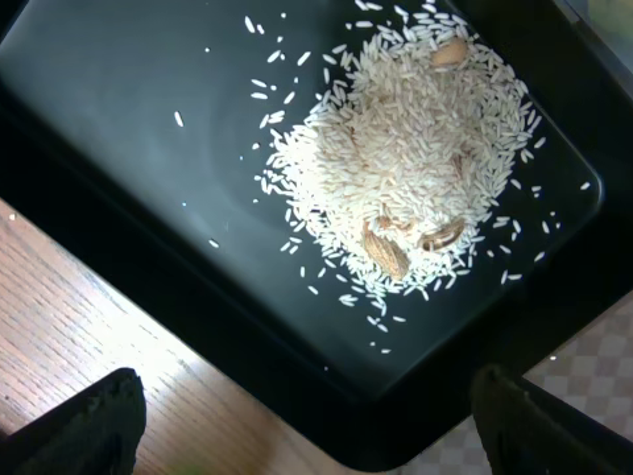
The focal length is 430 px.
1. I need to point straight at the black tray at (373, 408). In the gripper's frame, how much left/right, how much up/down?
Right by 38 mm, down by 113 mm.
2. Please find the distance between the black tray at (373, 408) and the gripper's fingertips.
About 154 mm.
